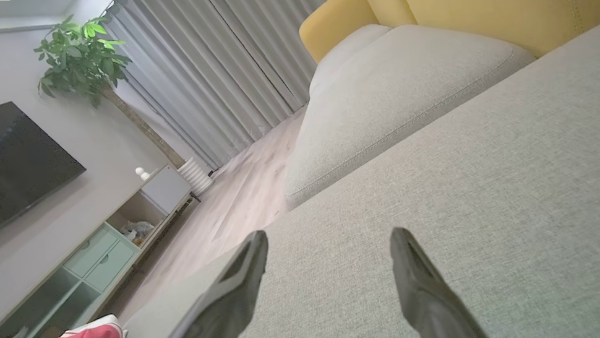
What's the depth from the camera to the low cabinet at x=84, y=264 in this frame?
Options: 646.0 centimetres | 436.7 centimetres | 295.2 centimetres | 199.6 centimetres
199.6 centimetres
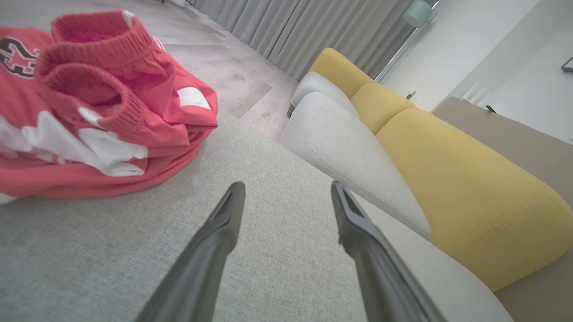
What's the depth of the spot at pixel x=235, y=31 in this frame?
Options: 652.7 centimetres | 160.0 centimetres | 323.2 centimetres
323.2 centimetres
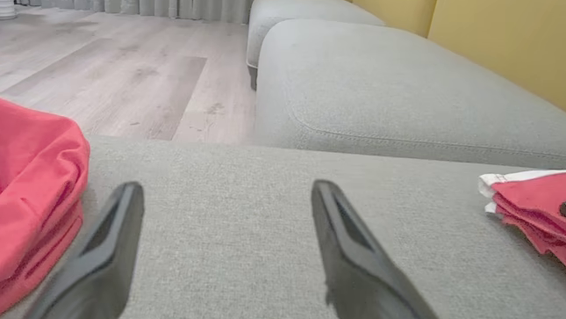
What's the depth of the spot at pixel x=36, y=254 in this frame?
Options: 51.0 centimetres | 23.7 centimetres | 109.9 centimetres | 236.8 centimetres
23.7 centimetres
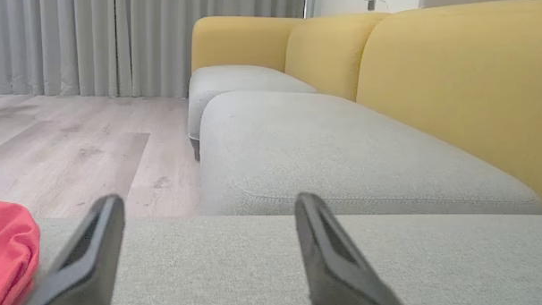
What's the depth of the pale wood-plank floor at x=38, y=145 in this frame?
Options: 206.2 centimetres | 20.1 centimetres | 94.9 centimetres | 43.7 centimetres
206.2 centimetres
